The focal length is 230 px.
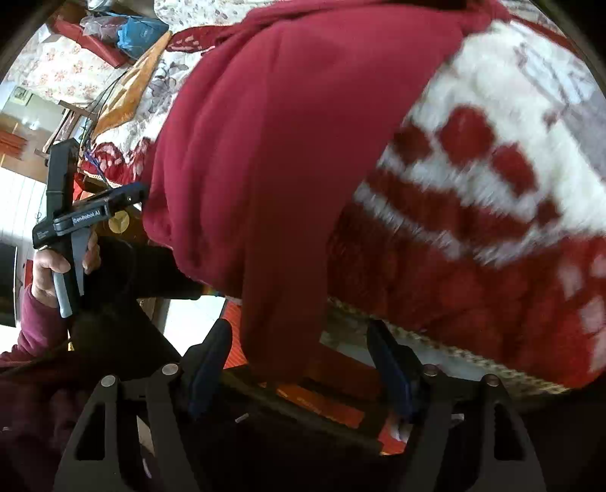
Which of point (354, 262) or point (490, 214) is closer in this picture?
point (490, 214)

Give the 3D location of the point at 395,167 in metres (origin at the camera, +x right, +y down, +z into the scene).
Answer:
(0.043, -0.042, 0.091)

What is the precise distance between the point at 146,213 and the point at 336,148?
23.7cm

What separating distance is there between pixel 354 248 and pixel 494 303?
7.2cm

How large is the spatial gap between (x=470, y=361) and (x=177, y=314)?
3.595 feet

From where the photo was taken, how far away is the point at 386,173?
93mm

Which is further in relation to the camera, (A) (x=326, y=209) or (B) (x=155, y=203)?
(B) (x=155, y=203)

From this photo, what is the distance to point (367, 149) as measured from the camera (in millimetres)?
98

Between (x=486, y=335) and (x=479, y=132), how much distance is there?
0.10m

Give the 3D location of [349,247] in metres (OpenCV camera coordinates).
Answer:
(0.025, -0.007, 0.111)

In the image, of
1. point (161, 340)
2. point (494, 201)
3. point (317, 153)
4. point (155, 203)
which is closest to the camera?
point (494, 201)

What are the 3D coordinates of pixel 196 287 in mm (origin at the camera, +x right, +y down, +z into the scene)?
(-221, 55, 467)

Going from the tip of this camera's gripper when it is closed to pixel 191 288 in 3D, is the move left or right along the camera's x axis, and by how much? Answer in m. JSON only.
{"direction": "left", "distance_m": 0.228}

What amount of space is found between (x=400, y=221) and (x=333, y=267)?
0.142 feet

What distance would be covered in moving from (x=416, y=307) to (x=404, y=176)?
0.195 ft

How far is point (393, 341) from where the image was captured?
0.313 ft

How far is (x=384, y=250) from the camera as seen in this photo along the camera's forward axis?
10.0 centimetres

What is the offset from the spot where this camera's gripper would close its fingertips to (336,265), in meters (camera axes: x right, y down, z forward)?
(0.018, -0.034, -0.010)

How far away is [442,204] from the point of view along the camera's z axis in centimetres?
8.3

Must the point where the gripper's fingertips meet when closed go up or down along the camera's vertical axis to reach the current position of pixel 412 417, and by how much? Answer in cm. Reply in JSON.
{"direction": "down", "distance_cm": 1.8}

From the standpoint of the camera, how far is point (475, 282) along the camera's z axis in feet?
0.25

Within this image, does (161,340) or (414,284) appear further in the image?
(161,340)

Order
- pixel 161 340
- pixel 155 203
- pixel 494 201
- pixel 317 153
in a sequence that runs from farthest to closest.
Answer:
pixel 161 340 > pixel 155 203 > pixel 317 153 > pixel 494 201

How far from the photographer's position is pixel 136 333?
0.25m

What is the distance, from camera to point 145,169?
0.26 metres

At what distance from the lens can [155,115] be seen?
1.173 feet

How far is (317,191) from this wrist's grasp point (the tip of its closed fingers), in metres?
0.07
